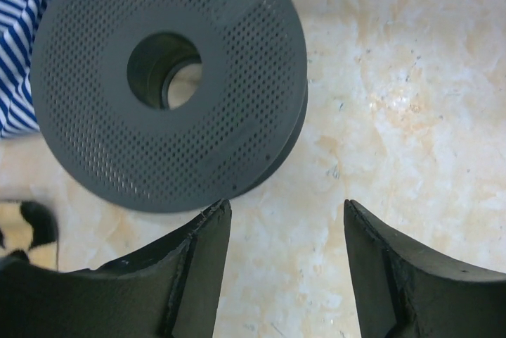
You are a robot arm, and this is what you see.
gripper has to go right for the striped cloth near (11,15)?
nope
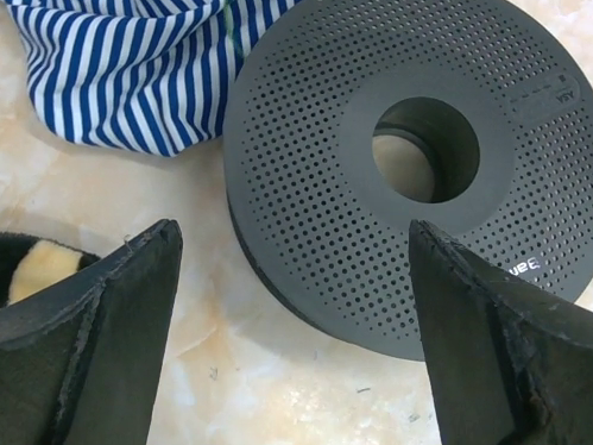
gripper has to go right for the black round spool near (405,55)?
yep
